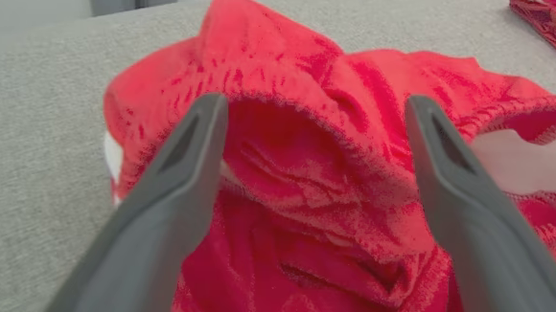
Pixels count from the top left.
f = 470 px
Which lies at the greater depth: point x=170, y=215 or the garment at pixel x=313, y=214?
The garment at pixel x=313, y=214
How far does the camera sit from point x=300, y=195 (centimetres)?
14.4 centimetres
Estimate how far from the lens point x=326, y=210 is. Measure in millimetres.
149 millimetres
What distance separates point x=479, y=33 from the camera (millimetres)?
357 millimetres
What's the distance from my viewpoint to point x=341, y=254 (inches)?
6.5 inches
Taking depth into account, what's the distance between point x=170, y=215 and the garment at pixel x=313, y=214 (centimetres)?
7.6 centimetres
